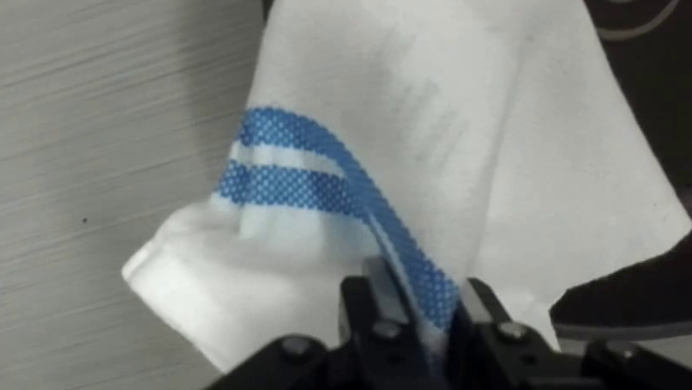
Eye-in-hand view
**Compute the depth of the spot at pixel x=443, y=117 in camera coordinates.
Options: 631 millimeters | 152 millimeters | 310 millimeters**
152 millimeters

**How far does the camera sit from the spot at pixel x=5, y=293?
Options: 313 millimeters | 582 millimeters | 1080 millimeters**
313 millimeters

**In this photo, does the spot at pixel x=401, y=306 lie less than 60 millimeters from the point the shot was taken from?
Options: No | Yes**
No

